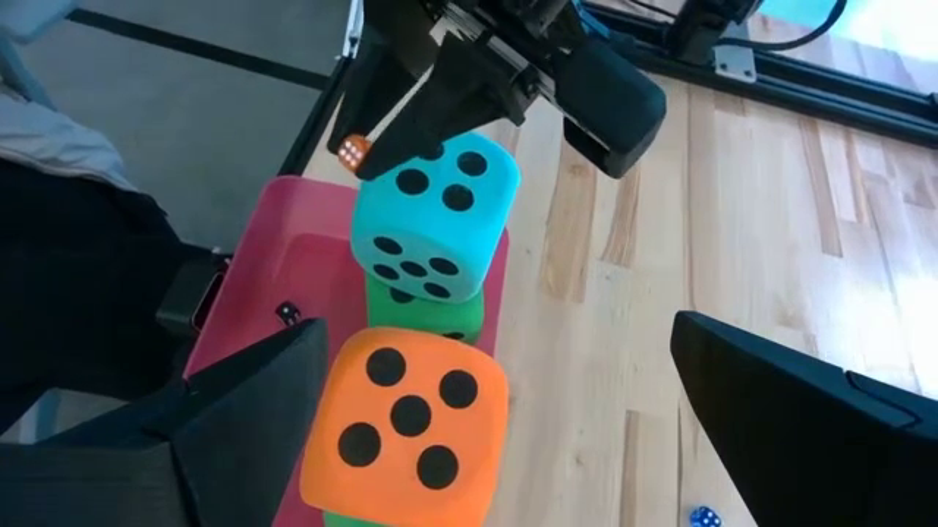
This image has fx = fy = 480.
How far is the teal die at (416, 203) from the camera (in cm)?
25.1
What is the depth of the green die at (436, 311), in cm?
31.6
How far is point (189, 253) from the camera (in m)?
0.52
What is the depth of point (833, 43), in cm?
64.2
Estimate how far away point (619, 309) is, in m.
0.42
